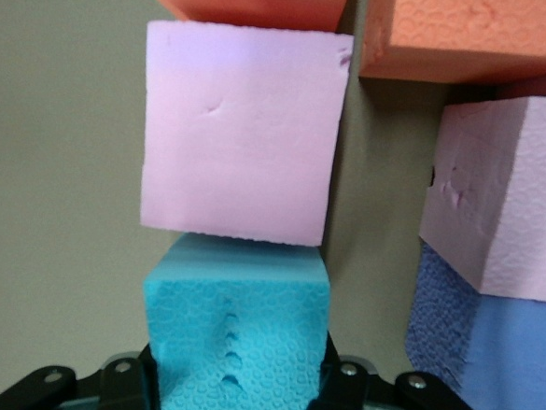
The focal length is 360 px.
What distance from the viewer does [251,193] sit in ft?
0.364

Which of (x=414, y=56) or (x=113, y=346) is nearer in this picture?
(x=414, y=56)

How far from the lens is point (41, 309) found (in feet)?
0.633

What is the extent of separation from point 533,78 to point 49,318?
24.6 centimetres

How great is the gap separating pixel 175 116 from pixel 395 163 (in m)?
0.103

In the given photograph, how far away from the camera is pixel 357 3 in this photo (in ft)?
0.496

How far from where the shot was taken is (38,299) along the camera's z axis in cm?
19.2

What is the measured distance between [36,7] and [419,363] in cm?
23.4

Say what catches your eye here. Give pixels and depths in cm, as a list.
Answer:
- light blue block (234, 341): 11.6 cm
- pink block (241, 131): 10.7 cm

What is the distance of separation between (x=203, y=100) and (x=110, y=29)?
0.088m

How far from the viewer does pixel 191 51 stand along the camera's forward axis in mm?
103

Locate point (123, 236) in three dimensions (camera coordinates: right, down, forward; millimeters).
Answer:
(-75, 16, 181)

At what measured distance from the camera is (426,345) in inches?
6.25

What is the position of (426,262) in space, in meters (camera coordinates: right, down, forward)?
(0.070, 0.027, 0.166)

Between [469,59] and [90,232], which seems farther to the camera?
[90,232]

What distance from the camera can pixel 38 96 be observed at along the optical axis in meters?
0.167

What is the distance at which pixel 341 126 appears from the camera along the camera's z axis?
0.163 metres
